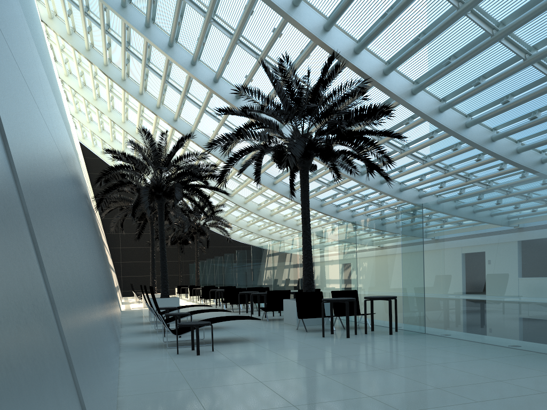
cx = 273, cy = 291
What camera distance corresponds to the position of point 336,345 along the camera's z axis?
27.1ft

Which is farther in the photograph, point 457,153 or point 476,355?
point 457,153

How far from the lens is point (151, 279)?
877 inches

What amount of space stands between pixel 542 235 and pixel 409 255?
2849mm

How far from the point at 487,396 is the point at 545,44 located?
29.6 ft

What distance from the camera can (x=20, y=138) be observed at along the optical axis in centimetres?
301

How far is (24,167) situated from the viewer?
9.22 ft

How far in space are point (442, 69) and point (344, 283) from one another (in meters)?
5.71

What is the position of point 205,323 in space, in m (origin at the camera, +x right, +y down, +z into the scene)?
(-1.14, 0.53, 7.81)

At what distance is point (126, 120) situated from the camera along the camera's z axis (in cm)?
2775

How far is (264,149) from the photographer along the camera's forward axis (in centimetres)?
1110

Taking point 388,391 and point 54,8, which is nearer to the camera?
point 388,391

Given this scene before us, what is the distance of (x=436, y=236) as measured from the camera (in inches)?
356

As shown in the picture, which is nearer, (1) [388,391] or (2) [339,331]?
(1) [388,391]

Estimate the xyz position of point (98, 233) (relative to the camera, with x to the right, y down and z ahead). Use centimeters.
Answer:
(-660, -221, 1756)

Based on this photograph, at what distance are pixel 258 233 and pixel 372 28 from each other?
1000 inches

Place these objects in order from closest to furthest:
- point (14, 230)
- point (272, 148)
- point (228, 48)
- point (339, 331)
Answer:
point (14, 230), point (339, 331), point (272, 148), point (228, 48)

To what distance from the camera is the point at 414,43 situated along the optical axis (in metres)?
11.1

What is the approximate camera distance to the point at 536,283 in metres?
6.90

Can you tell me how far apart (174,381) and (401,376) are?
2765 millimetres

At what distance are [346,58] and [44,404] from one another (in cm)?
1236

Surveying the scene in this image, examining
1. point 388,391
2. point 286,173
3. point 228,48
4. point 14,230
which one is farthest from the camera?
point 286,173

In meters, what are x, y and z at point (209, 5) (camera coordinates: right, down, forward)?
(-1.81, -8.13, 13.24)
